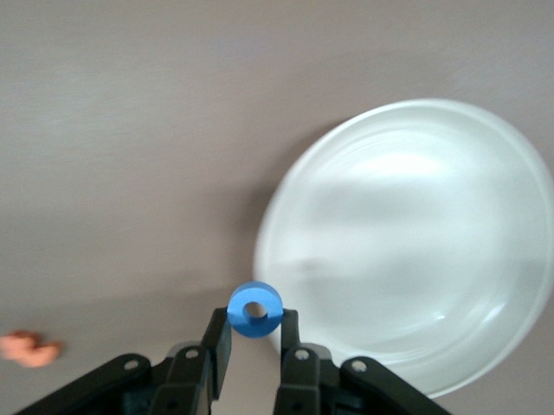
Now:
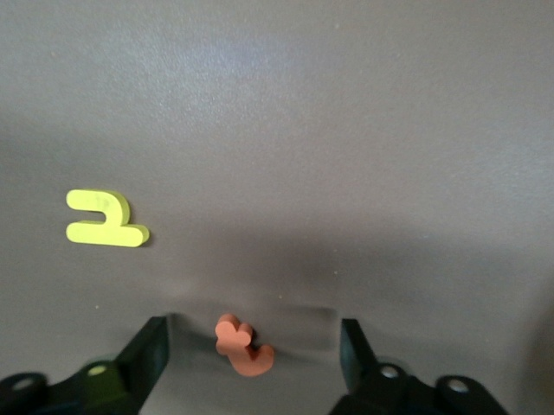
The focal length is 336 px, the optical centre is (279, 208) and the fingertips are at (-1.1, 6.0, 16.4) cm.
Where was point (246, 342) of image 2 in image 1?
[32, 344]
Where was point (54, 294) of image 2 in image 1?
out of view
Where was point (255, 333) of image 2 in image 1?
[42, 336]
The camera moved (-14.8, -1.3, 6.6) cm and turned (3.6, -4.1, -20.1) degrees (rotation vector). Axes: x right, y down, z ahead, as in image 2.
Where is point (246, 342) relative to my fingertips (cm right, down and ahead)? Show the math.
In image 1: (32, 344)
Lens distortion: small
With the camera's turn undone = (32, 344) rotated by (-3.6, 4.1, 20.1) degrees = (29, 274)
Disparity in x = 29 - 246 = -217 px
Pixels from centre = 29 - 279 = -250 px
Depth = (focal length × move right - pixels from centre × move ahead) / disparity = (336 × (-14.8) - (-250) × 6.6) / (-217) = (-4972.8 - (-1650)) / (-217) = -3322.8 / (-217) = 15.3 cm
Right of the camera = (x - centre x) × depth / focal length = (246 - 279) × 15.3 / 336 = -1.5 cm
Down from the camera = (y - centre y) × depth / focal length = (342 - 208) × 15.3 / 336 = 6.1 cm
From the fingertips = (right, down, depth) - fingertips = (-1.5, 6.1, 15.3) - (-1.1, 6.0, 16.4) = (-0.4, 0.1, -1.1) cm
Between the fingers? yes
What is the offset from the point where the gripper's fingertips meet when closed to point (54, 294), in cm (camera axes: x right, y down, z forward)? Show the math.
In image 1: out of view, so can't triangulate
Depth ≈ 15.6 cm
Right of the camera = (x - centre x) × depth / focal length = (54 - 279) × 15.6 / 336 = -10.4 cm
Down from the camera = (y - centre y) × depth / focal length = (294 - 208) × 15.6 / 336 = 4.0 cm
From the fingertips = (right, down, depth) - fingertips = (-10.4, 4.0, 15.6) - (-1.1, 6.0, 16.4) = (-9.3, -2.0, -0.8) cm
Between the fingers? no
